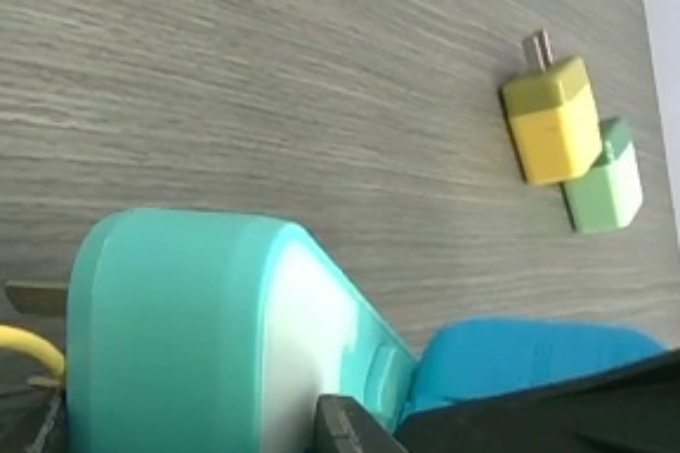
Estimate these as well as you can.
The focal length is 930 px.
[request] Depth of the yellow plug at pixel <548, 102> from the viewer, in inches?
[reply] 14.7 in, roughly.
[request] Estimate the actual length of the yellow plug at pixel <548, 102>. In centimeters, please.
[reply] About 6.0 cm.
